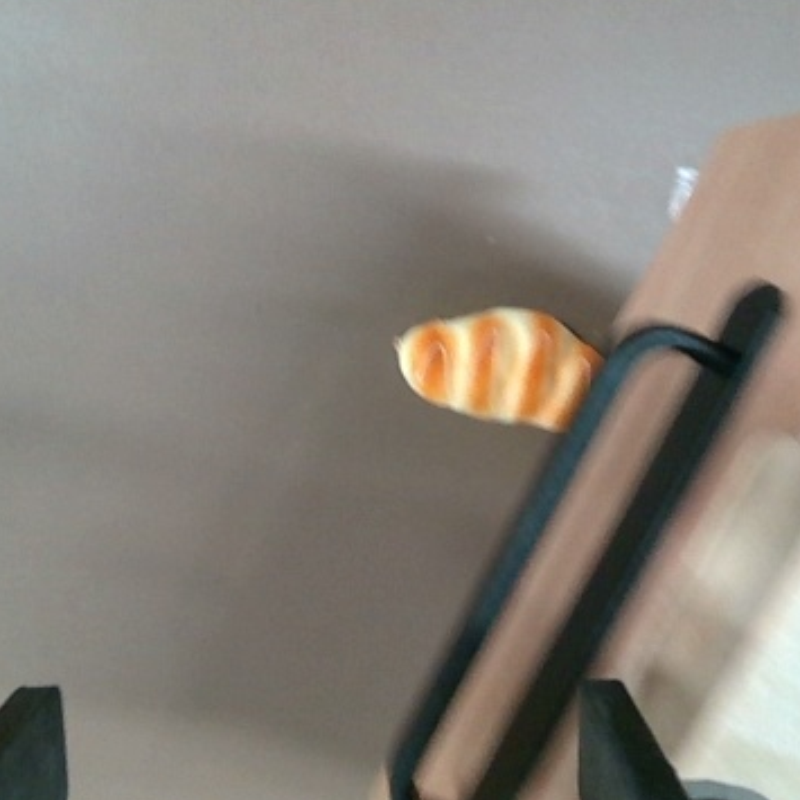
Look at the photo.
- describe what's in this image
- A wrist camera view of a striped, bread-like item on a plain surface, partly hidden by a blurry tan object with a black handle-like bar, with dark gripper tips at the bottom edge.
- Please find the distance between the handle seen at (x=508, y=575) and the gripper's fingertips. Give it in metres.
- I estimate 0.092 m.
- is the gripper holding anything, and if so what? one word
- nothing
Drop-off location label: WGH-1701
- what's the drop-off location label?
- WGH-1701
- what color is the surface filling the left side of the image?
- greyish brown
